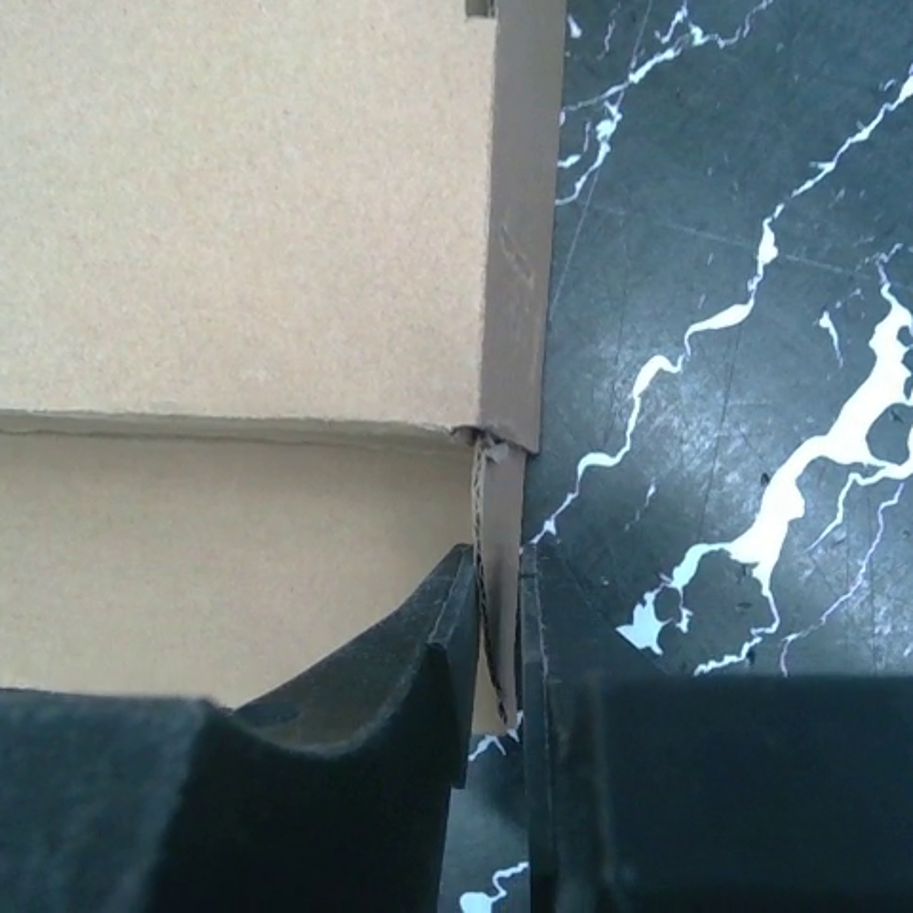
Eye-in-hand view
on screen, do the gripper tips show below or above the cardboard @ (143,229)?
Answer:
Below.
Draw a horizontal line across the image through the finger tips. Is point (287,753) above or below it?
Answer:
Below.
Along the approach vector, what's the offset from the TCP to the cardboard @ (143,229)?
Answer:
0.025 metres.
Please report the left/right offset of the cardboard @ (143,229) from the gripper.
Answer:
0.052 metres to the left.
